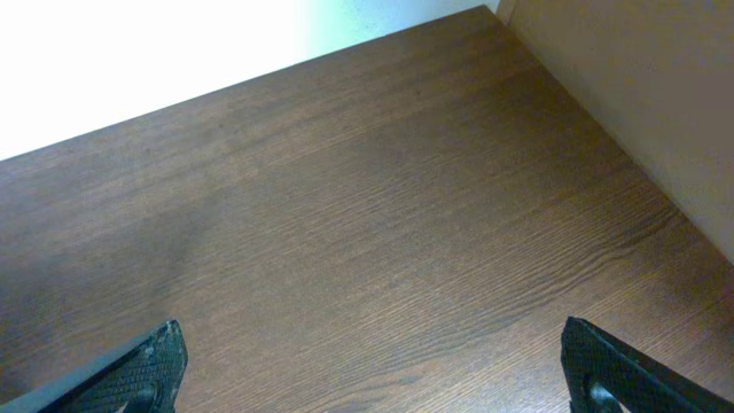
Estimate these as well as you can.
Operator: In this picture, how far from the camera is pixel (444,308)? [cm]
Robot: 37 centimeters
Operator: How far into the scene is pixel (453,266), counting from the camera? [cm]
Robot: 39 centimeters
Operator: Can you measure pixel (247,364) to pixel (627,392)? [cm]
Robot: 34 centimeters
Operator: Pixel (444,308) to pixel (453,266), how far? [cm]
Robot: 5 centimeters
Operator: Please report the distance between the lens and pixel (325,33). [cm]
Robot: 50 centimeters
